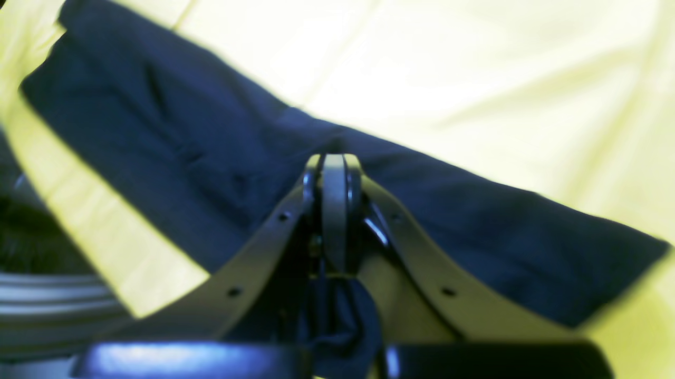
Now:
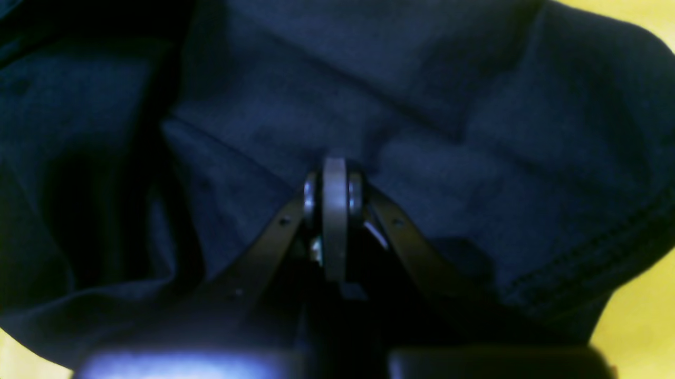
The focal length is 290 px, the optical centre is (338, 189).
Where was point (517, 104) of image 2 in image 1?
[384, 163]
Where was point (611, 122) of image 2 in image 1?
[419, 171]
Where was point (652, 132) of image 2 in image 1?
[432, 175]
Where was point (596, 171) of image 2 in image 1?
[413, 191]
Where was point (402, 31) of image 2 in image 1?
[339, 133]
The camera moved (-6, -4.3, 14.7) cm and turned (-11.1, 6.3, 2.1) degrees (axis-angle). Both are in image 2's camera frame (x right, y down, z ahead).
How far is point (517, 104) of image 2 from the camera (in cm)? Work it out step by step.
Match in image 1: (384, 163)
Lens distortion: small
Corrected for the turn = (384, 163) rotated by (11.1, -6.3, -2.1) degrees = (351, 104)
Disparity in x = 351 - 517 = -166 px
Pixels from centre = 351 - 338 = 13 px
Depth = (focal length * move right - pixels from centre * move ahead) / disparity = (290 * (-6) - 13 * 14.7) / (-166) = (-1740 - 191.1) / (-166) = -1931.1 / (-166) = 11.6 cm
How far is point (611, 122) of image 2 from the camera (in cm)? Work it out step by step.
Match in image 1: (419, 171)
Lens distortion: small
Corrected for the turn = (419, 171) rotated by (11.1, -6.3, -2.1) degrees = (386, 112)
Disparity in x = 386 - 611 = -225 px
Pixels from centre = 386 - 338 = 48 px
Depth = (focal length * move right - pixels from centre * move ahead) / disparity = (290 * (-6) - 48 * 14.7) / (-225) = (-1740 - 705.6) / (-225) = -2445.6 / (-225) = 10.9 cm
